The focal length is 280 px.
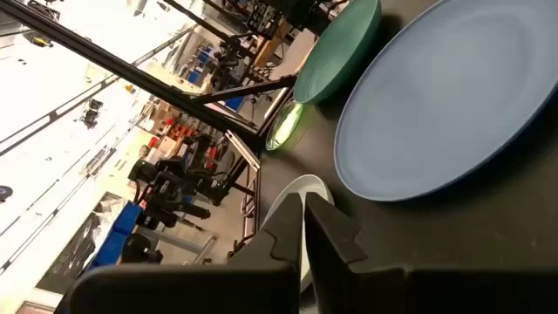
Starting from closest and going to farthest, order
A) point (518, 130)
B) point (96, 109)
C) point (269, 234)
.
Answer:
1. point (269, 234)
2. point (518, 130)
3. point (96, 109)

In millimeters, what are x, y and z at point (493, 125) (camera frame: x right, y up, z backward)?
(168, 26, -218)

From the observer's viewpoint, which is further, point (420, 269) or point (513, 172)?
point (513, 172)

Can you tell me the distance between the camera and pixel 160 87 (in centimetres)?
71.4

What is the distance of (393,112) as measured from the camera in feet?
1.06

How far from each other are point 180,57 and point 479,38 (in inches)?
178.33

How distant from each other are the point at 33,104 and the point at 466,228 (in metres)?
4.72

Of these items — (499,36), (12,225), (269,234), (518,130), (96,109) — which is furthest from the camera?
(96,109)

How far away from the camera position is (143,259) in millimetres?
2140

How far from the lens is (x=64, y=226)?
3.40 m

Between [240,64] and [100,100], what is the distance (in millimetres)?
2820

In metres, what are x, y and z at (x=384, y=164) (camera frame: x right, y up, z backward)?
(0.114, -0.007, -0.303)

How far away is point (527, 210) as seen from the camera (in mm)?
178

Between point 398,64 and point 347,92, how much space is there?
0.460 feet

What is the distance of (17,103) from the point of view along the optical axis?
3459 mm

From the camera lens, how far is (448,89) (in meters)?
0.27

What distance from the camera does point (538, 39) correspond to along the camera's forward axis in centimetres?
21.6

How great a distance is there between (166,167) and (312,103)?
618 mm

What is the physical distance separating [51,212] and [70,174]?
509mm

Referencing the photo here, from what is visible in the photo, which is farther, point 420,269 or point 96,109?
point 96,109

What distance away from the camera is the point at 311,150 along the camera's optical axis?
50.5 centimetres

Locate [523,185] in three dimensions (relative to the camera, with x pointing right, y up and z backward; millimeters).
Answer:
(164, -18, -186)

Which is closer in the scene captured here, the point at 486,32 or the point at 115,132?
the point at 486,32
